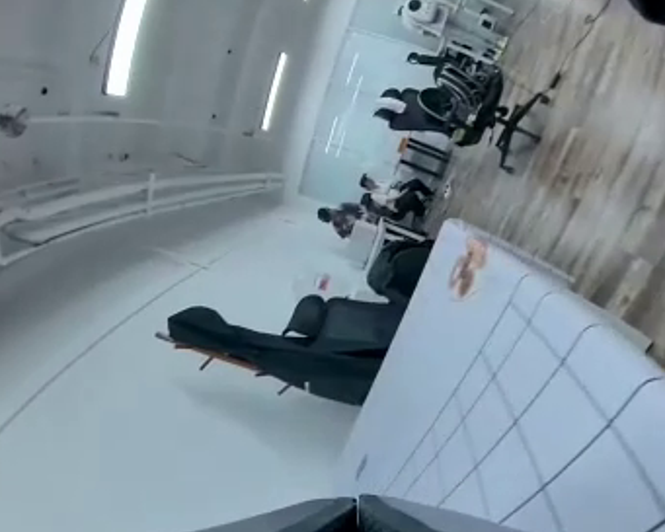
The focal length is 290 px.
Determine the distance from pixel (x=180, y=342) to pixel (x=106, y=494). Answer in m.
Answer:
0.71
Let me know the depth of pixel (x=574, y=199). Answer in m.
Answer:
1.21
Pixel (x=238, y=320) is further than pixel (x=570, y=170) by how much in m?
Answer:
0.61
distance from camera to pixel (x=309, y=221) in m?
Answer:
5.24
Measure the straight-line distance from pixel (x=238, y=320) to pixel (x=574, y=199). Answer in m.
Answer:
2.06
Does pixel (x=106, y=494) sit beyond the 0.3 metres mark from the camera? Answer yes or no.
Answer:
Yes.
